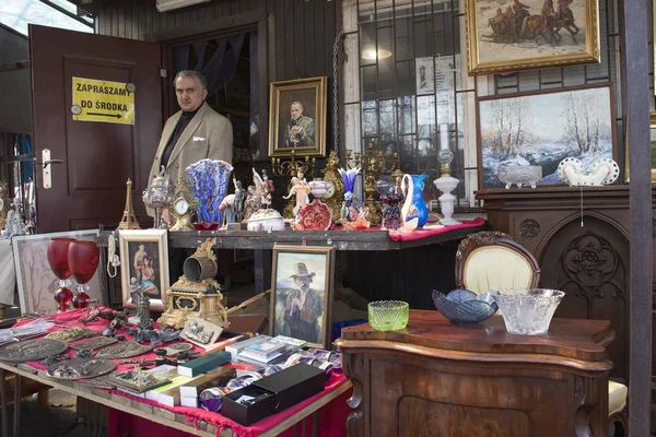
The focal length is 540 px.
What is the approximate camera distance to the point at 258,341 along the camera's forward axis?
6.53 ft

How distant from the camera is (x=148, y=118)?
16.0 feet

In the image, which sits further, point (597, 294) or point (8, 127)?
point (8, 127)

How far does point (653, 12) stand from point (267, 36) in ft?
9.07

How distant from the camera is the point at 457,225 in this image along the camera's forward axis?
299 cm

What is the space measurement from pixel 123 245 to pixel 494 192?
1.94m

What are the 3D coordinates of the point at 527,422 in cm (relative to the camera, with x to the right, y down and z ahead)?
(46, 47, 124)

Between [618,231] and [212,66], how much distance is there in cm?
388

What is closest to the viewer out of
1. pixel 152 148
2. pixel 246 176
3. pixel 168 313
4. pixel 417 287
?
pixel 168 313

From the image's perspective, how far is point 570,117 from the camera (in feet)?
11.1

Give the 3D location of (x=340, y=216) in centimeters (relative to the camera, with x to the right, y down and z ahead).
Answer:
(7, -1, 297)

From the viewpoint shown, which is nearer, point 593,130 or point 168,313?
point 168,313

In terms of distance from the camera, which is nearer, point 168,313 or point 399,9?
point 168,313

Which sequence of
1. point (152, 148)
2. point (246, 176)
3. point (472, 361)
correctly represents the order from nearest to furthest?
point (472, 361) < point (152, 148) < point (246, 176)

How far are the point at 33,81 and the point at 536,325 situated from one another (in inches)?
171

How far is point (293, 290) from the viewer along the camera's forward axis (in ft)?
6.84

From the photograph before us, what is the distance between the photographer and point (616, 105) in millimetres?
3314

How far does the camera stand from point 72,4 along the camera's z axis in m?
5.48

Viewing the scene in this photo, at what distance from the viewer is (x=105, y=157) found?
15.3ft

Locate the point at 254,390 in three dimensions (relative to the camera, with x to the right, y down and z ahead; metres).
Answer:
(-0.21, 0.48, 1.51)

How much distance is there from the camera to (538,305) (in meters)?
1.34

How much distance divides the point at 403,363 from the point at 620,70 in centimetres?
283

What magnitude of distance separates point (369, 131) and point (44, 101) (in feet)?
8.66
